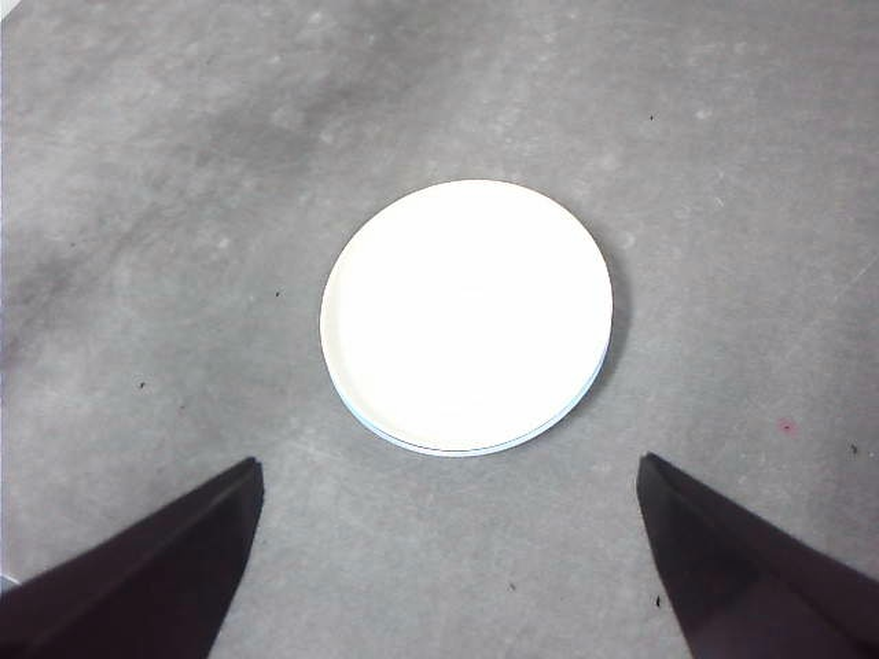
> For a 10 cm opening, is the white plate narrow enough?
no
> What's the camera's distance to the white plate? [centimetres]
46.0 cm
